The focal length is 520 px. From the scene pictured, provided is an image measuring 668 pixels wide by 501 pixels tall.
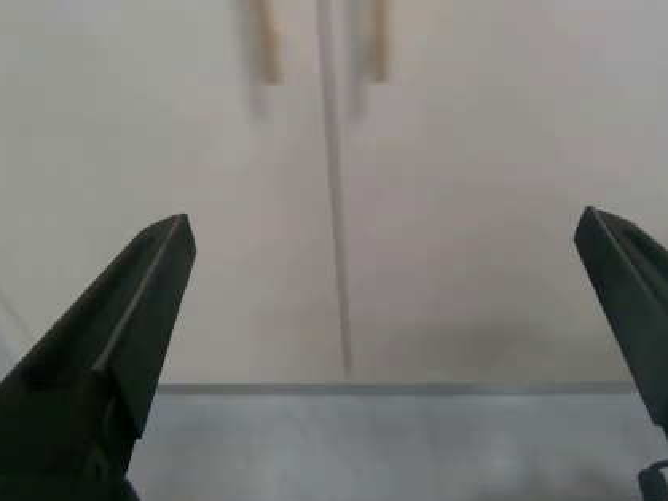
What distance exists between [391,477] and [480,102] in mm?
568

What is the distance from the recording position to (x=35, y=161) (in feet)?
1.548

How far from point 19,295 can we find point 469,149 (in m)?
0.532

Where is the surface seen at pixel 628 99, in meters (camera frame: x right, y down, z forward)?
(0.236, -0.121, 0.406)

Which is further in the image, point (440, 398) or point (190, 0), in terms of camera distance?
point (440, 398)

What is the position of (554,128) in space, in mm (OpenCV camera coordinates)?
(183, -102, 426)

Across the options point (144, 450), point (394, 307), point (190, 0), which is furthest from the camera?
point (144, 450)

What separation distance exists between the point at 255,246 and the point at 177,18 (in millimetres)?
233

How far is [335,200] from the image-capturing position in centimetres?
48.9

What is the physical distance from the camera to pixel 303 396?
2.850 ft

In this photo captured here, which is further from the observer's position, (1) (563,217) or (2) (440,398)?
(2) (440,398)

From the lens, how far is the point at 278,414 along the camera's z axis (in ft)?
2.777

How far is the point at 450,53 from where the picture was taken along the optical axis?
1.262 feet

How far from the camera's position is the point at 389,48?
383 millimetres

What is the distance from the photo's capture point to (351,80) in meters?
0.403

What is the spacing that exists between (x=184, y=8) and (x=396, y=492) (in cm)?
66.6

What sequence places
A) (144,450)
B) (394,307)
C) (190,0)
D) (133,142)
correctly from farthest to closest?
(144,450), (394,307), (133,142), (190,0)

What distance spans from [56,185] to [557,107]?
1.481ft

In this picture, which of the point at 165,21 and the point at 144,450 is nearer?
the point at 165,21

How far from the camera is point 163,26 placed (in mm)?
378

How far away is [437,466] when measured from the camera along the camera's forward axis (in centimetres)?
76.1

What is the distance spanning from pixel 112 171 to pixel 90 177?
0.024 metres

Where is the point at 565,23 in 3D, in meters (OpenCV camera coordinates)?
(0.165, -0.163, 0.365)
